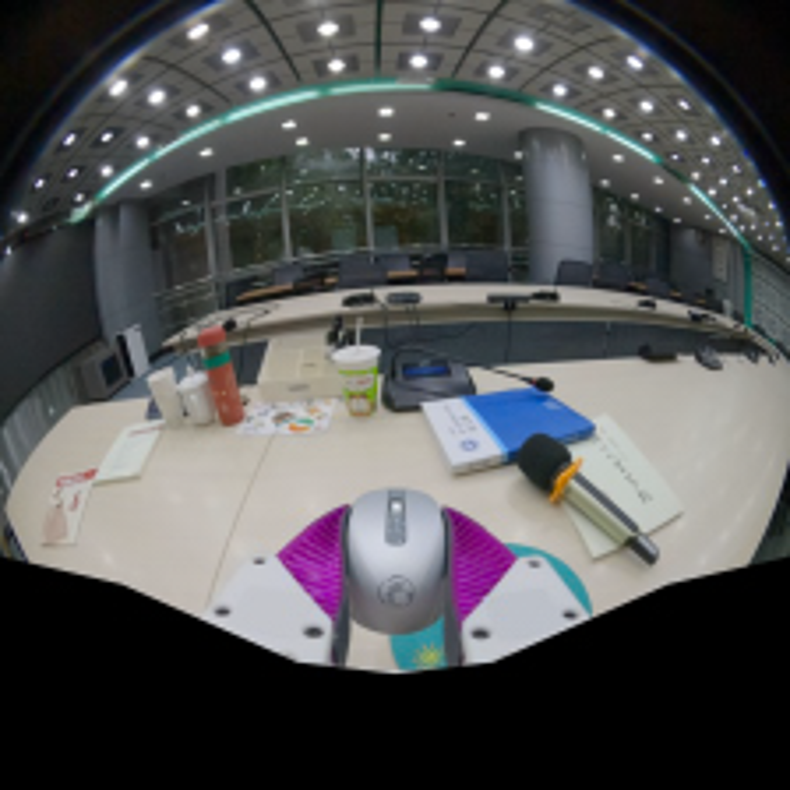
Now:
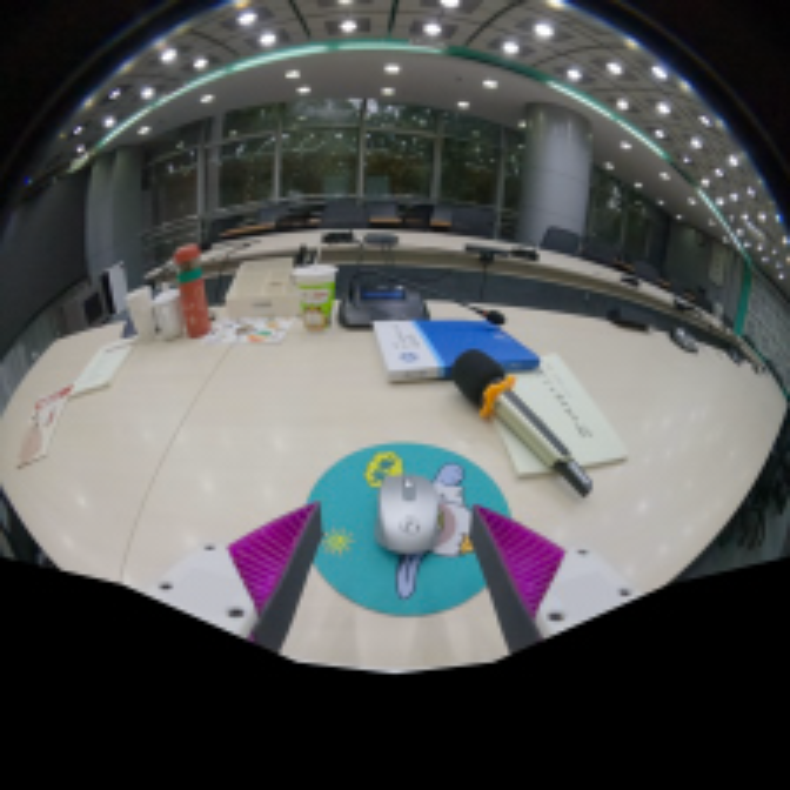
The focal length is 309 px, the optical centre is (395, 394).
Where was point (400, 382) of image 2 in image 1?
[464, 474]
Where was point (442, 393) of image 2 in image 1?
[508, 480]
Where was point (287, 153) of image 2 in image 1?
[293, 210]
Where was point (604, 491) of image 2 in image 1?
[668, 553]
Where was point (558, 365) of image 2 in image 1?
[611, 426]
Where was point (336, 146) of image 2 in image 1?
[340, 199]
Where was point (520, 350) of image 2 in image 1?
[574, 419]
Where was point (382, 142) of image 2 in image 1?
[385, 191]
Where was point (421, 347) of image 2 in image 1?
[478, 430]
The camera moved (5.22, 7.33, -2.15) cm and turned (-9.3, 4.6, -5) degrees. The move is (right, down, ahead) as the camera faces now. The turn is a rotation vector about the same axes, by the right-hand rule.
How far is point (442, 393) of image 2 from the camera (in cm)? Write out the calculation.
In image 1: (508, 480)
Lens distortion: too large to triangulate
Depth by eye ≈ 49.3 cm
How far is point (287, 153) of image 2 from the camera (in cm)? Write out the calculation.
In image 1: (293, 210)
Lens distortion: too large to triangulate
Depth by eye ≈ 360.5 cm
